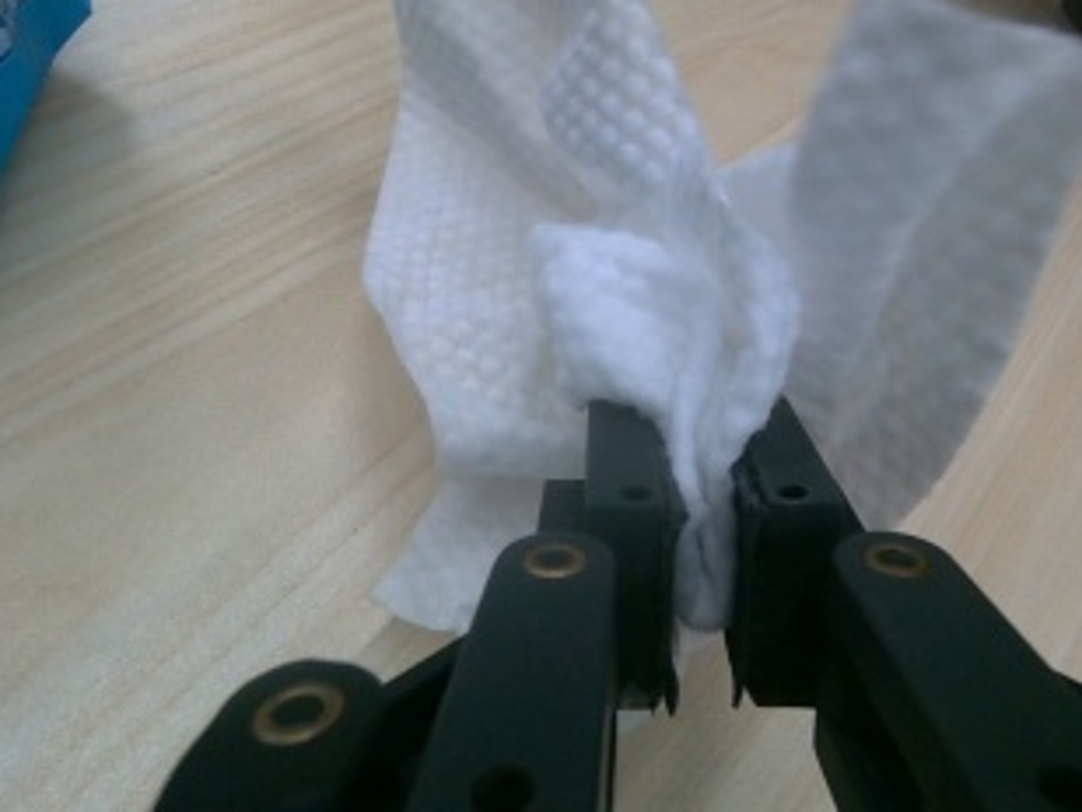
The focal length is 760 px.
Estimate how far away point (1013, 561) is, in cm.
15.8
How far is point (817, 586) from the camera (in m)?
0.074
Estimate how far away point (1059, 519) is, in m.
0.167
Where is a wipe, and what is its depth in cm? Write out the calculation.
Location: (590, 267)
Edge pixels: (367, 294), (1018, 320)
Size in pixels = sqrt((1018 - 367)^2 + (320 - 294)^2) = 652 px
Actual size ≈ 9.1 cm
Depth = focal length * actual size / size in pixels = 760 * 9.1 / 652 = 10.6 cm
